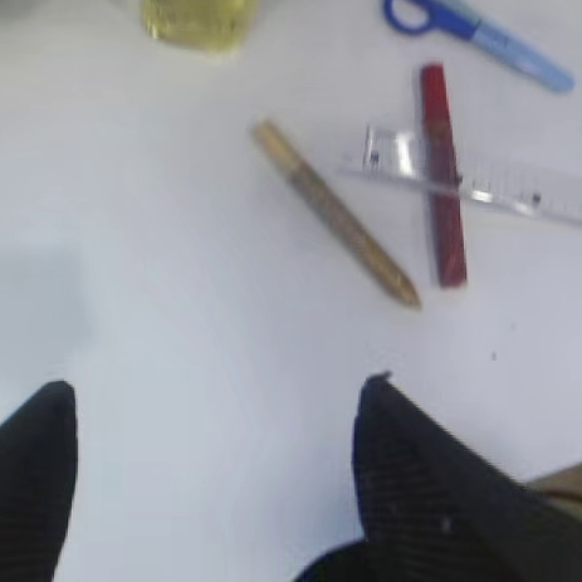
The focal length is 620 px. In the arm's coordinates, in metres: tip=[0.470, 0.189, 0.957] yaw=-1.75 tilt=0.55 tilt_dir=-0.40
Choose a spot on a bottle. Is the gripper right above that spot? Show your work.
Bottle: pixel (195, 13)
Going straight down, the gripper lands at: (158, 387)
Error right in the image ≈ 0.012 m
Error up in the image ≈ 0.185 m
Image right, in the arm's axes = (cos(yaw), sin(yaw)) = (cos(-1.75), sin(-1.75)) = (-0.178, -0.984)
Image up, in the arm's axes = (-sin(yaw), cos(yaw)) = (0.984, -0.178)
Move = error right · image right + error up · image up = 0.012 · (-0.178, -0.984) + 0.185 · (0.984, -0.178) = (0.180, -0.045) m
New position = tip + move = (0.470, 0.189) + (0.180, -0.045) = (0.650, 0.144) m
Distance to move = √(0.180² + (-0.045)²) = 0.186 m
Lined up (within 0.02 m)? 0.186 ≥ 0.02, so no
